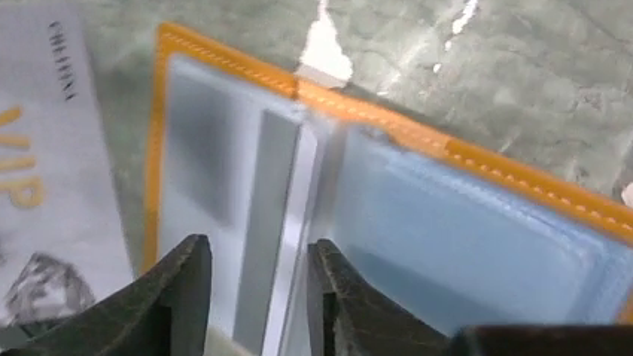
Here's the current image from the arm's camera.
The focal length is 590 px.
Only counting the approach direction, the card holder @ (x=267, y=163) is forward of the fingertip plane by 3.3cm.
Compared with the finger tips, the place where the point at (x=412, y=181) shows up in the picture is higher.
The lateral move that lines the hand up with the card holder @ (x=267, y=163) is 0.1cm left.
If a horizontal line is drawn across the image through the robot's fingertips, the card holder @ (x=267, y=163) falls above it.
